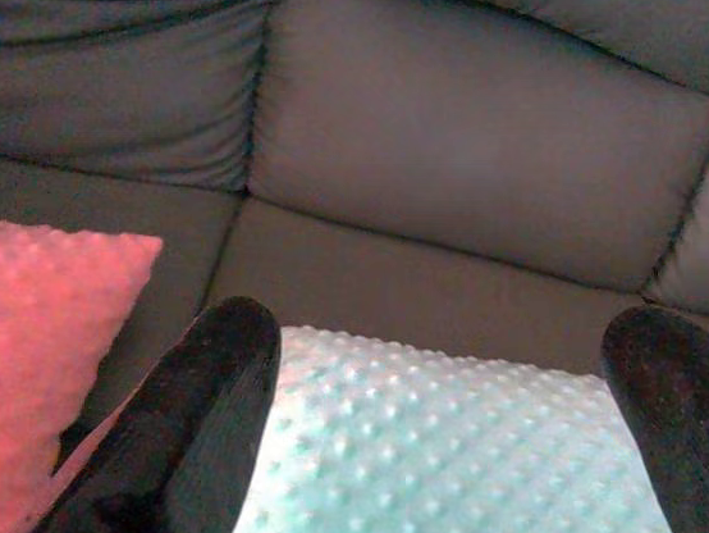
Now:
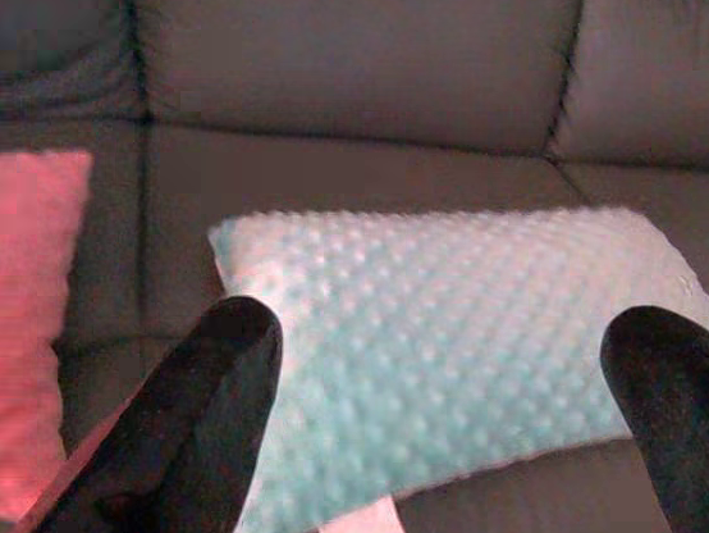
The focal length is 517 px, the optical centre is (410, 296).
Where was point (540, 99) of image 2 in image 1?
[649, 238]
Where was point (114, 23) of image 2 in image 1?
[233, 107]
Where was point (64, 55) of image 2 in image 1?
[182, 131]
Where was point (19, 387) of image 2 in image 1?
[4, 488]
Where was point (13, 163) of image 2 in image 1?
[83, 245]
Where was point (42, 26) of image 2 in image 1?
[170, 104]
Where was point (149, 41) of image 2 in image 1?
[261, 126]
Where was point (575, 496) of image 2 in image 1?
out of view
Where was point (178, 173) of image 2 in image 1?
[254, 256]
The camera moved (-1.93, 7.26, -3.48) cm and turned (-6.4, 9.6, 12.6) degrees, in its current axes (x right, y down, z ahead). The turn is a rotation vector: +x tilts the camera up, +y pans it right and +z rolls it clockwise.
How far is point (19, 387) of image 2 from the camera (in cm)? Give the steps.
In image 1: (4, 488)
Lens distortion: small
With the camera's turn undone = (4, 488) rotated by (6.4, -9.6, -12.6) degrees = (-78, 550)
Shift in y = 550 - 387 = 163 px
Pixels from centre = 550 - 296 = 254 px
Depth = (focal length · move down - pixels from centre · move ahead) / shift = (517 · 7.26 - 254 · (-3.48)) / 163 = (3753.42 - (-883.92)) / 163 = 4637.34 / 163 = 28.4 cm
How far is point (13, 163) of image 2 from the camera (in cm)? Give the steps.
In image 1: (83, 245)
Lens distortion: small
With the camera's turn undone = (83, 245) rotated by (6.4, -9.6, -12.6) degrees = (-69, 270)
Shift in y = 270 - 163 = 107 px
Pixels from centre = 270 - 296 = -26 px
Depth = (focal length · move down - pixels from centre · move ahead) / shift = (517 · 7.26 - (-26) · (-3.48)) / 107 = (3753.42 - 90.48) / 107 = 3662.94 / 107 = 34.2 cm
